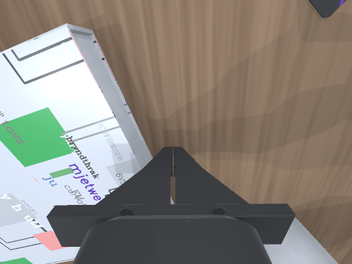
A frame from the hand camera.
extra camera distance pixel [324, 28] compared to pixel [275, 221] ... 22 millimeters.
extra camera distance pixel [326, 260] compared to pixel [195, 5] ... 32 millimeters.
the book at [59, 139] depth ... 89 millimeters.
